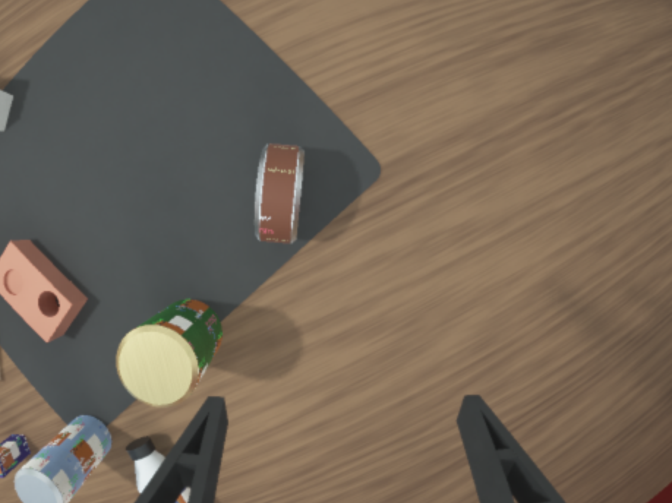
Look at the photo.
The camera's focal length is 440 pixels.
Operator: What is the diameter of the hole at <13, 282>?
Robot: 2.7 centimetres.
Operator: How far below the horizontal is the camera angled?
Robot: 84 deg.
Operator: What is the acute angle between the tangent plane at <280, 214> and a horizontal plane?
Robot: 26 deg.
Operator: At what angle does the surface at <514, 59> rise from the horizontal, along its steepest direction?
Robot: 0 deg.
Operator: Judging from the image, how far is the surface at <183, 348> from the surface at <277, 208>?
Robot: 12.8 centimetres.
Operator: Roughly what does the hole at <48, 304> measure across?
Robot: 2.7 centimetres.
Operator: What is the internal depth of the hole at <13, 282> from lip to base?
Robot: 0.6 centimetres.
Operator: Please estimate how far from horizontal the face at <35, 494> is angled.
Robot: 0 deg.
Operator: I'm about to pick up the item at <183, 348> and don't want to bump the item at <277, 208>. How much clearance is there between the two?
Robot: 8.5 centimetres.
